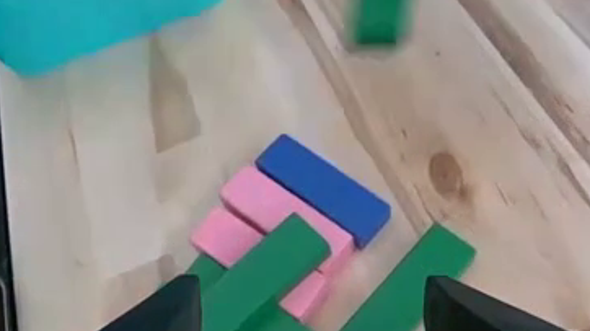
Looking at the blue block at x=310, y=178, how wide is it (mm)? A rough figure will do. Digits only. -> 24
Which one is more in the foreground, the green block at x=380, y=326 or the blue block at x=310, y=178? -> green block
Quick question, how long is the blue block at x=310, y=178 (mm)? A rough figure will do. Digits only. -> 76
